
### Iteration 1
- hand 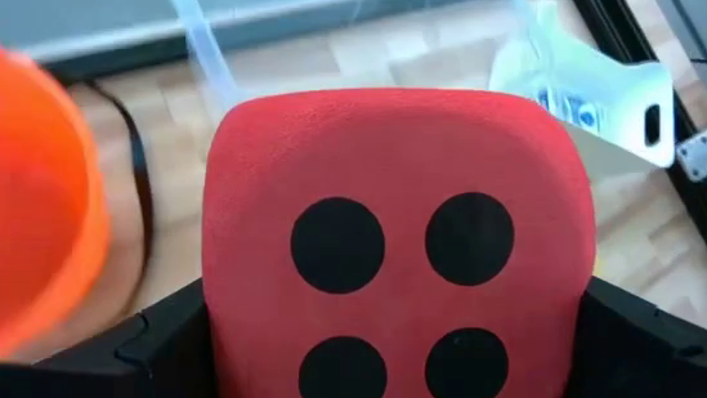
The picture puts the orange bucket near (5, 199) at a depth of 27.1 cm.

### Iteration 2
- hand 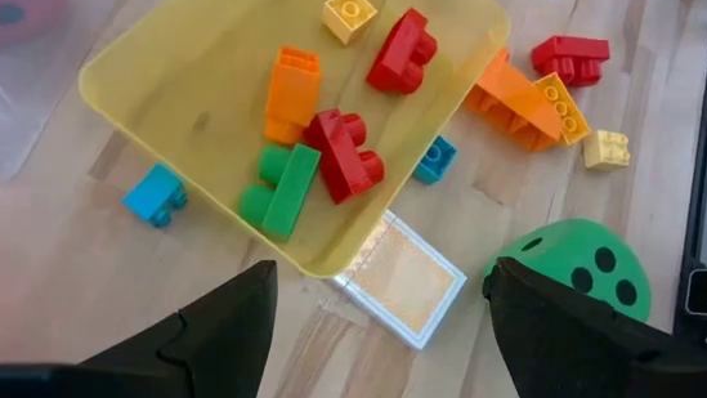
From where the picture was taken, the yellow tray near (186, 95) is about 30.5 cm away.
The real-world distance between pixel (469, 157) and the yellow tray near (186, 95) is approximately 23.4 cm.
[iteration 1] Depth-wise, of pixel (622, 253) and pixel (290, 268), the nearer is pixel (290, 268).

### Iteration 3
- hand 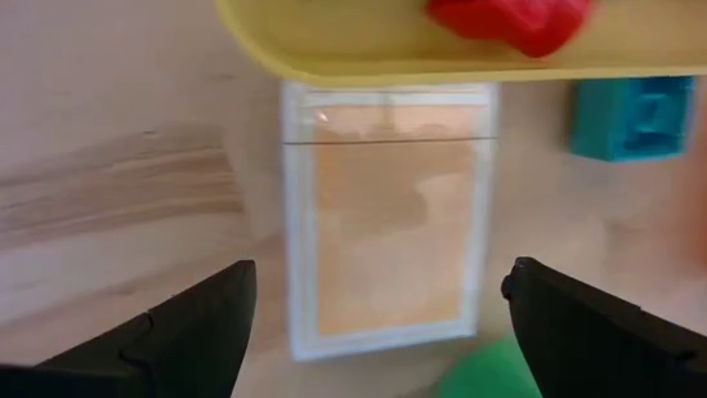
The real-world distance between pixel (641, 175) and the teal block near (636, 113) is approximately 4.6 cm.
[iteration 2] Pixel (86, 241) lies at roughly 26.5 cm from the camera.

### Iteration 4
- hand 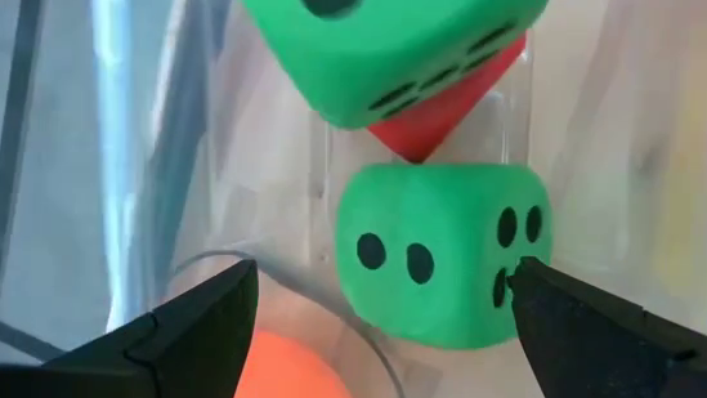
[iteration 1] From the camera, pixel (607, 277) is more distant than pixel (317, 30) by 7.7 cm.

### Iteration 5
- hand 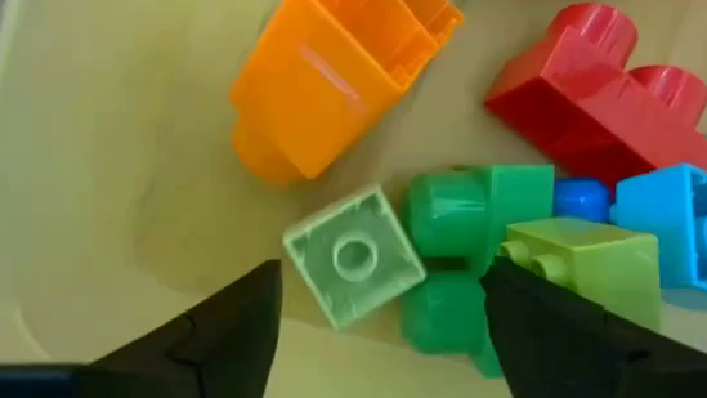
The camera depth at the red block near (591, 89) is 11.9 cm.
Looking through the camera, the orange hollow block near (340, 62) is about 8.8 cm away.
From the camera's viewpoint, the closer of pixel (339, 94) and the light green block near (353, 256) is pixel (339, 94).
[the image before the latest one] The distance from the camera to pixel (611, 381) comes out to 7.0 cm.
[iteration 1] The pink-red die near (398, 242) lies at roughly 7.6 cm from the camera.
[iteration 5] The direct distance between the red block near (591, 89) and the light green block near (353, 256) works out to 8.3 cm.
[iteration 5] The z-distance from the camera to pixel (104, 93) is 13.1 cm.
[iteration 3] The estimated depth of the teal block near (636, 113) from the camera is 14.5 cm.
